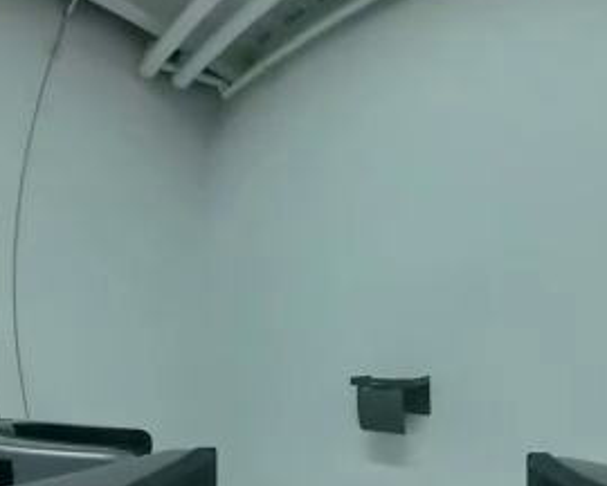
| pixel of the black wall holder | (390, 401) |
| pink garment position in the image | not in the image |
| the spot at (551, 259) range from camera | 63cm |
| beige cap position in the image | no beige cap visible |
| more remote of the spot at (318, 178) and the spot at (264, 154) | the spot at (264, 154) |
